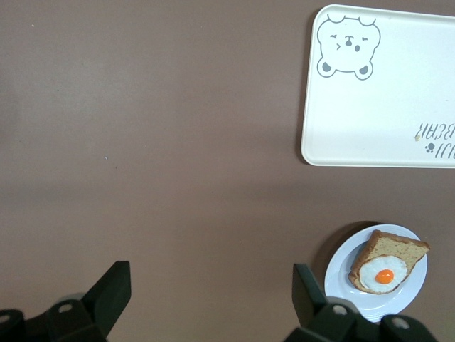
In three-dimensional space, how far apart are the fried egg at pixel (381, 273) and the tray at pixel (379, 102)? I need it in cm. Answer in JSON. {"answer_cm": 32.6}
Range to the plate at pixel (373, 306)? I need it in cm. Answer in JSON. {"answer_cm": 57.2}
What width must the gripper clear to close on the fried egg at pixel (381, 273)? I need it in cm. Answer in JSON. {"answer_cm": 9.0}
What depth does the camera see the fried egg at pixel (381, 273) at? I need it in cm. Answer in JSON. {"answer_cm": 53.1}
